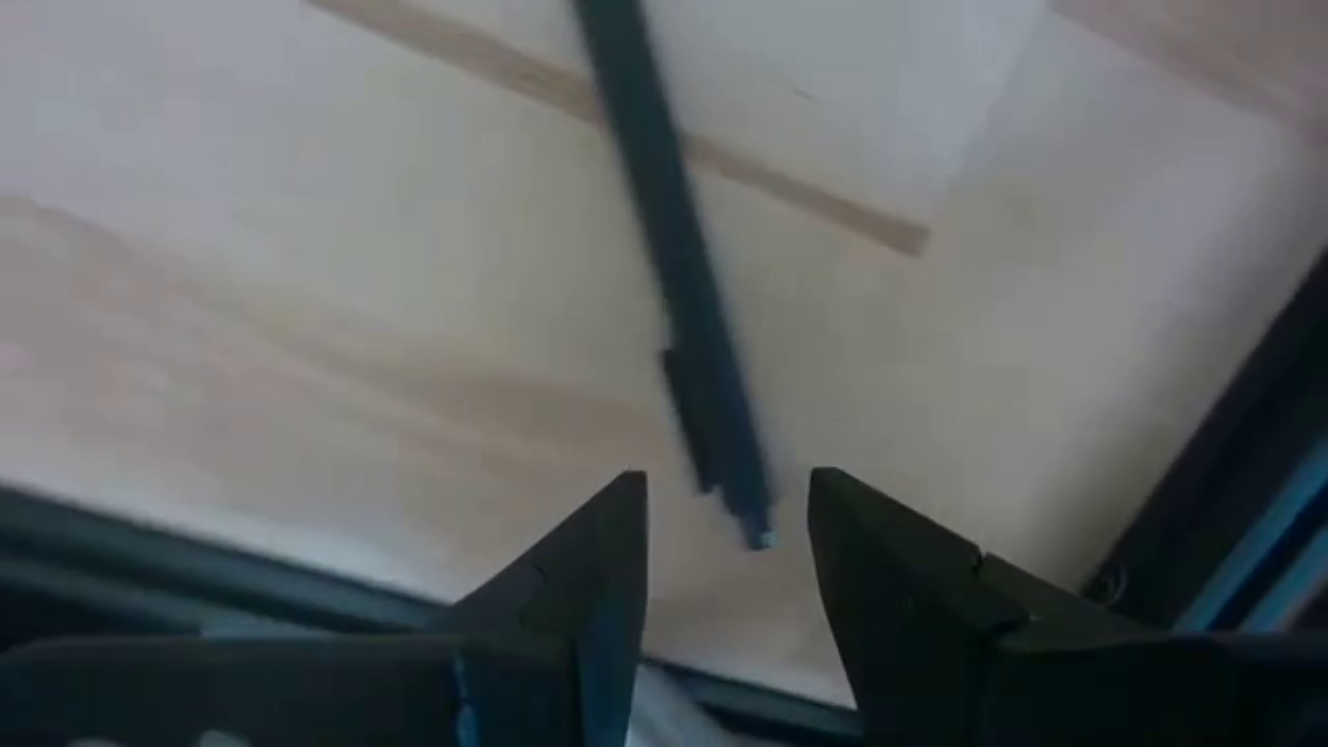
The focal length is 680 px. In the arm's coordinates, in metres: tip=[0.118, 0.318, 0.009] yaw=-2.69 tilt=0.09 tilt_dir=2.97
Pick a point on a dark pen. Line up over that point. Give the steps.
Dark pen: at (675, 312)
Spot straight below the gripper: (714, 432)
Error right in the image ≈ -0.008 m
Error up in the image ≈ 0.023 m
Image right, in the arm's axes = (cos(yaw), sin(yaw)) = (cos(-2.69), sin(-2.69)) = (-0.900, -0.436)
Image up, in the arm's axes = (-sin(yaw), cos(yaw)) = (0.436, -0.900)
Move = error right · image right + error up · image up = -0.008 · (-0.900, -0.436) + 0.023 · (0.436, -0.900) = (0.017, -0.017) m
Target = tip + move = (0.118, 0.318) + (0.017, -0.017) = (0.135, 0.301) m
Distance to move = √(0.017² + (-0.017)²) = 0.024 m
Lined up before the move (within 0.02 m)? 0.024 ≥ 0.02, so no
